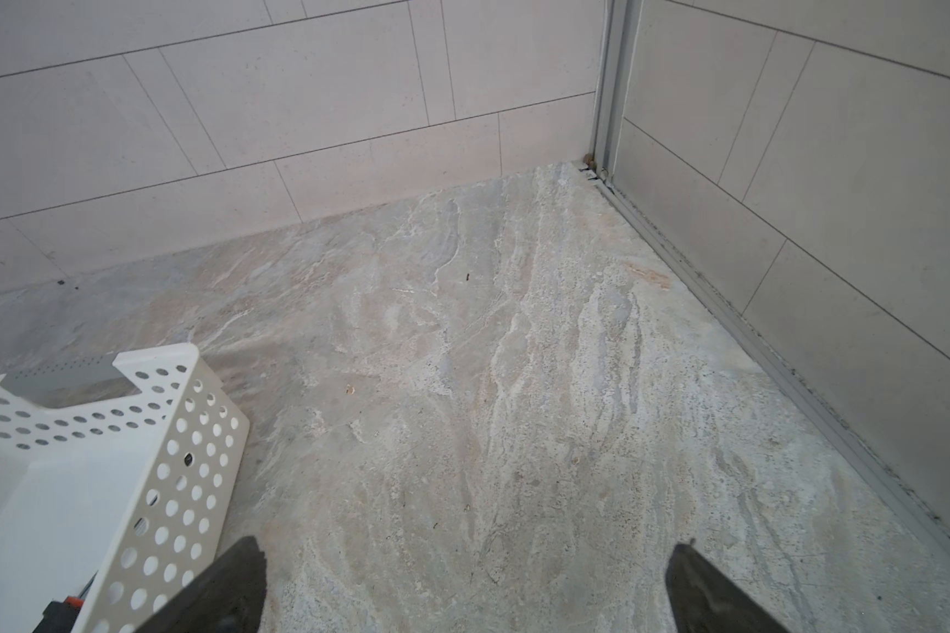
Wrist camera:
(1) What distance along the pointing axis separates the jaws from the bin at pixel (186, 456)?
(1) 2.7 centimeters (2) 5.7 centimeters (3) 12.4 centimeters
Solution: (3)
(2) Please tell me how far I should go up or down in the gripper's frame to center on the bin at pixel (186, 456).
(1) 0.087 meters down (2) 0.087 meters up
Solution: (1)
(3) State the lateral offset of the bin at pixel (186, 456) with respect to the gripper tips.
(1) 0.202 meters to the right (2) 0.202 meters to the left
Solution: (2)
